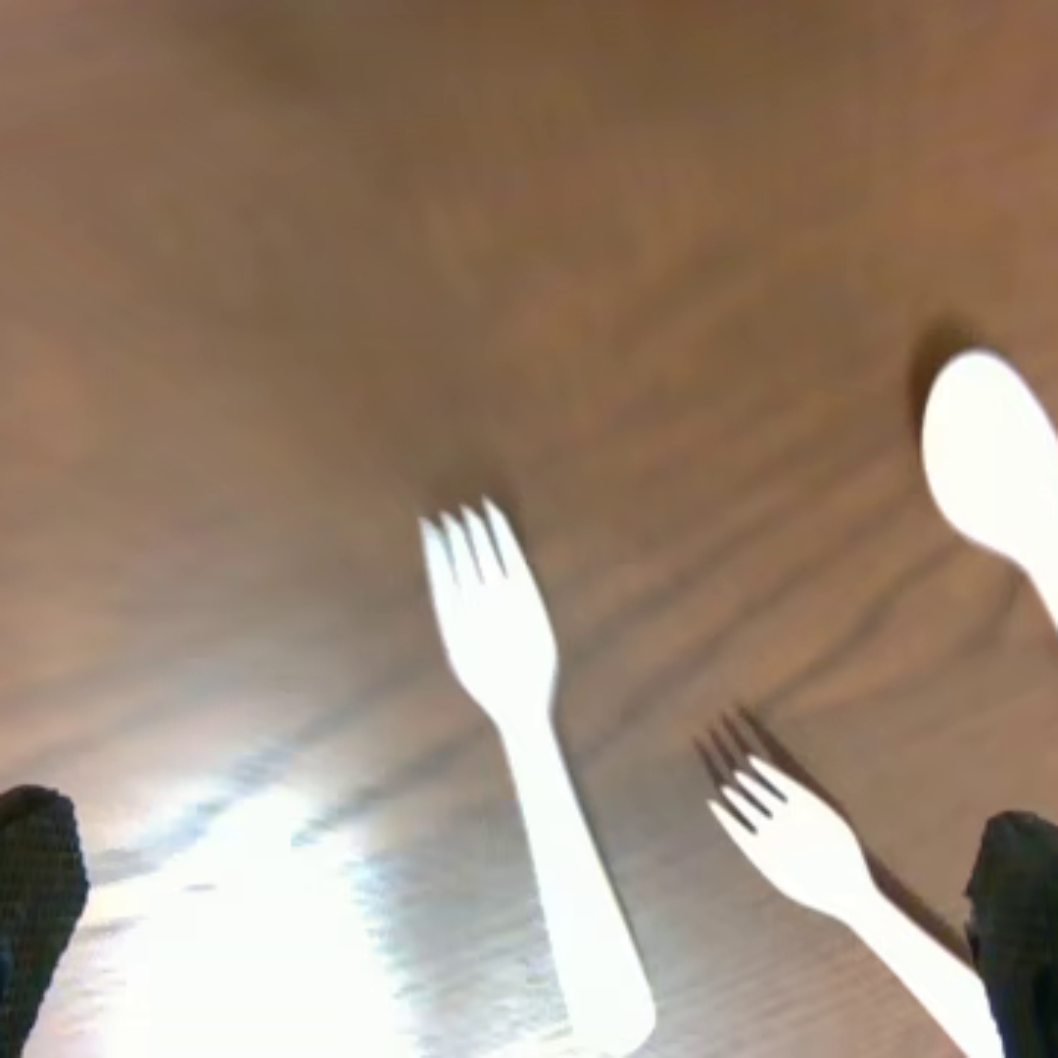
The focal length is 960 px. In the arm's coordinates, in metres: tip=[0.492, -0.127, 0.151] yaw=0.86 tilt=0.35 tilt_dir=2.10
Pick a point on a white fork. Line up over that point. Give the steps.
White fork: at (489, 606)
Going straight down, the gripper lands at: (450, 603)
Offset right in the picture: about 0.010 m
Offset up in the picture: about -0.001 m
Picture right, in the arm's axes = (cos(yaw), sin(yaw)) = (cos(0.86), sin(0.86)) = (0.652, 0.758)
Picture up, in the arm's axes = (-sin(yaw), cos(yaw)) = (-0.758, 0.652)
Move = offset right * picture right + offset up * picture up = 0.010 * (0.652, 0.758) + (-0.001) * (-0.758, 0.652) = (0.007, 0.007) m
Target = tip + move = (0.492, -0.127) + (0.007, 0.007) = (0.499, -0.120) m
Length of the move = sqrt(0.007^2 + 0.007^2) = 0.010 m
Lined up before moving (within 0.02 m)? 0.010 < 0.02, so yes
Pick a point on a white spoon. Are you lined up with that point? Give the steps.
White spoon: at (991, 451)
Going straight down, the gripper lands at: (450, 603)
Offset right in the picture: about 0.143 m
Offset up in the picture: about 0.040 m
Picture right, in the arm's axes = (cos(yaw), sin(yaw)) = (cos(0.86), sin(0.86)) = (0.652, 0.758)
Picture up, in the arm's axes = (-sin(yaw), cos(yaw)) = (-0.758, 0.652)
Move = offset right * picture right + offset up * picture up = 0.143 * (0.652, 0.758) + 0.040 * (-0.758, 0.652) = (0.063, 0.134) m
Target = tip + move = (0.492, -0.127) + (0.063, 0.134) = (0.555, 0.007) m
Length of the move = sqrt(0.063^2 + 0.134^2) = 0.148 m
Lined up (within 0.02 m)? 0.148 >= 0.02, so no
